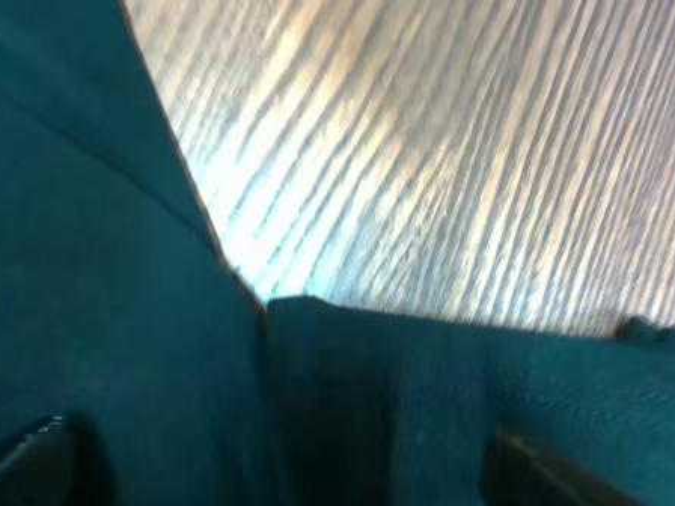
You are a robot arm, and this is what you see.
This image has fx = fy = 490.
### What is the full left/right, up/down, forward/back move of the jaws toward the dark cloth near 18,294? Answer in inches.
Approximately 2.9 in to the left, 0.2 in up and 2.0 in forward.

